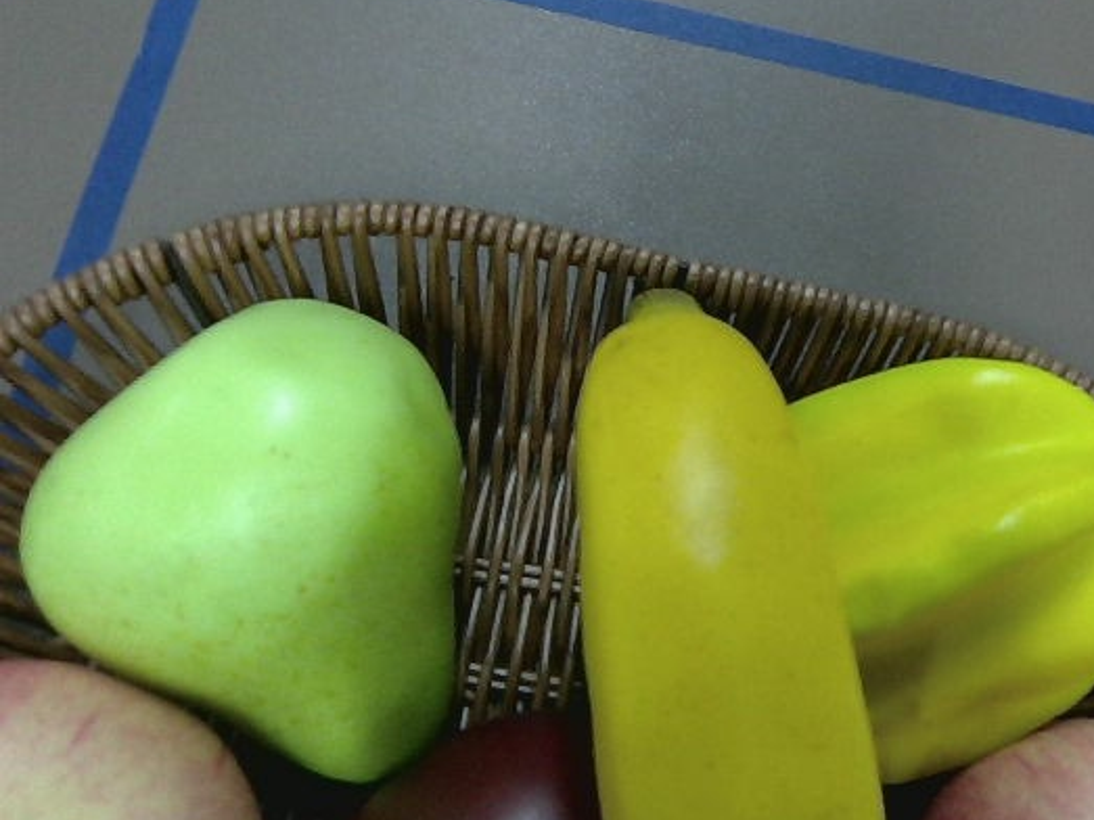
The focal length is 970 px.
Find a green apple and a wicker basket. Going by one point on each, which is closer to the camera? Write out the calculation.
Green apple: at (239, 536), depth ~ 14.7 cm
Wicker basket: at (505, 300), depth ~ 20.5 cm
Depths: 14.7 < 20.5
Closer to the camera: green apple
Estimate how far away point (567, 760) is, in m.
0.161
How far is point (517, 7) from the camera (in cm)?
25.9
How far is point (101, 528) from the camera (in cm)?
14.9
